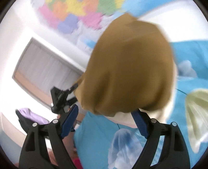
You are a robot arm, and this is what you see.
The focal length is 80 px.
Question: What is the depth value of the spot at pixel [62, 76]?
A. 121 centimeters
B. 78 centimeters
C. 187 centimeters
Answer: A. 121 centimeters

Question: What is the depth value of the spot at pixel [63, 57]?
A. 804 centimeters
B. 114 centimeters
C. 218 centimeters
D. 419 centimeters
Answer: B. 114 centimeters

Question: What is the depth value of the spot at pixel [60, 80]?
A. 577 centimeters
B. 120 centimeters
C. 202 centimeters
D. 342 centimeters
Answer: B. 120 centimeters

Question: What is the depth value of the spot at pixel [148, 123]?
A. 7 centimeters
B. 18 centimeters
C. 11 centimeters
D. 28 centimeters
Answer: A. 7 centimeters

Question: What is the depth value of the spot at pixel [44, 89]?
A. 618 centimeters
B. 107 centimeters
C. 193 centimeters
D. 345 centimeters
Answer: B. 107 centimeters

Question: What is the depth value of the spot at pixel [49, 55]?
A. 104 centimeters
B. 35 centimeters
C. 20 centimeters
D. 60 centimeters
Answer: A. 104 centimeters

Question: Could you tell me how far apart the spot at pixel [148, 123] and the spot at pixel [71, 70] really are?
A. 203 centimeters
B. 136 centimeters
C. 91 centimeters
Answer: B. 136 centimeters

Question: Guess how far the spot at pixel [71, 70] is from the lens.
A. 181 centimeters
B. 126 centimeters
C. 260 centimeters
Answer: B. 126 centimeters

